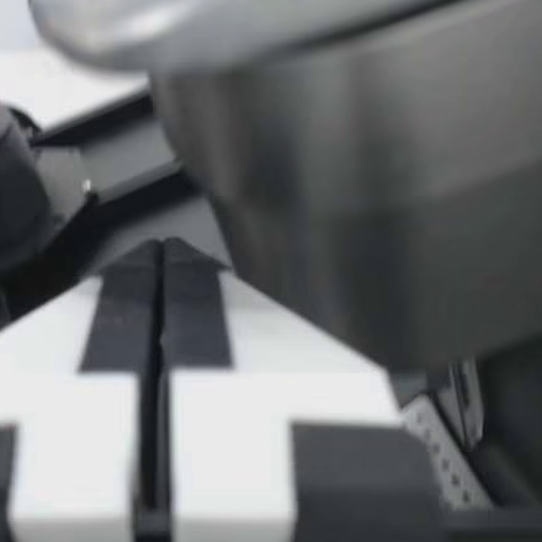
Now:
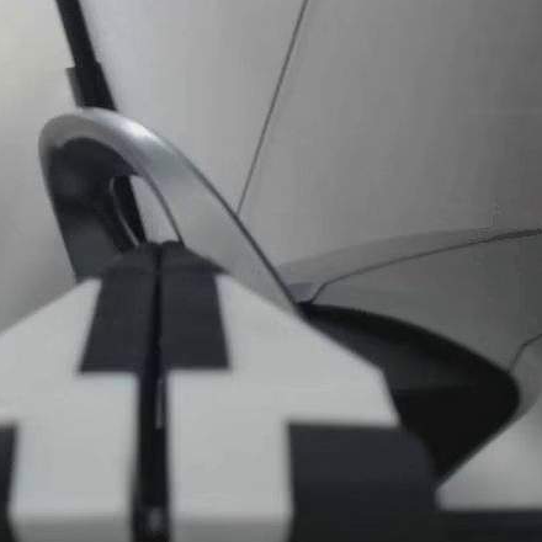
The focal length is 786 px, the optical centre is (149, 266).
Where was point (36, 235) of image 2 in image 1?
out of view
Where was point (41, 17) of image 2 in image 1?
out of view
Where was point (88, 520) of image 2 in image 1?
moved
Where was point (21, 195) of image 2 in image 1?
out of view
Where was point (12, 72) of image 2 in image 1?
out of view
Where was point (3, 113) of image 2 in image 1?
out of view
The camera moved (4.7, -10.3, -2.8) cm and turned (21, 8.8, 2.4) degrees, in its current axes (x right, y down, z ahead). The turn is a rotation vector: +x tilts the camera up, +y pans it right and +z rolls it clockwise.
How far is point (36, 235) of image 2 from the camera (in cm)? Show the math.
In image 1: out of view, so can't triangulate
Depth: about 87.7 cm
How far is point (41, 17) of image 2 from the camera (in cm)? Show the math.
In image 1: out of view, so can't triangulate
Depth: about 81.7 cm
